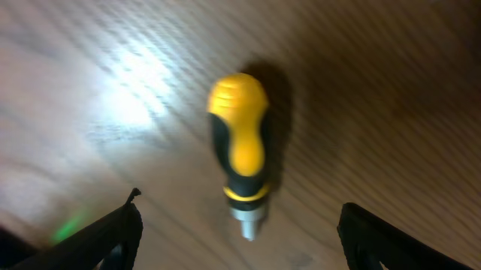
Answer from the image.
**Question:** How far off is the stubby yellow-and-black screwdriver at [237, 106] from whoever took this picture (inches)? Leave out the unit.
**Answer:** 4.2

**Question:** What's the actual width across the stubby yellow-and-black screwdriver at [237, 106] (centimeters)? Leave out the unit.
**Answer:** 2.4

